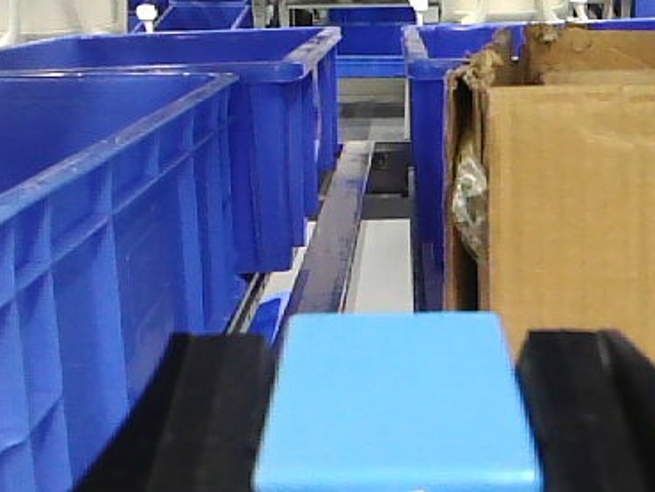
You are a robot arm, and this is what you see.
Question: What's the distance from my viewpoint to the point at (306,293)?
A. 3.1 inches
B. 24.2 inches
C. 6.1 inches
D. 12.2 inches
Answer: B

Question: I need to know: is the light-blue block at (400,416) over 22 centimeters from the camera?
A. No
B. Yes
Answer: A

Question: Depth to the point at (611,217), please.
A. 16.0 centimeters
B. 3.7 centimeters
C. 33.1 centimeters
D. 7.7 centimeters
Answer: C

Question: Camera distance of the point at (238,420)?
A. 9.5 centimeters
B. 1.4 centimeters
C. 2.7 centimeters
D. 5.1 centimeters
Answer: A

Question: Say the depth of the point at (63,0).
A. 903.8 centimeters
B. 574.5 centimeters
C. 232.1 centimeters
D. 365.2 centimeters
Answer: C

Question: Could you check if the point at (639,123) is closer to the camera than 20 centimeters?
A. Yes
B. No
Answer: B

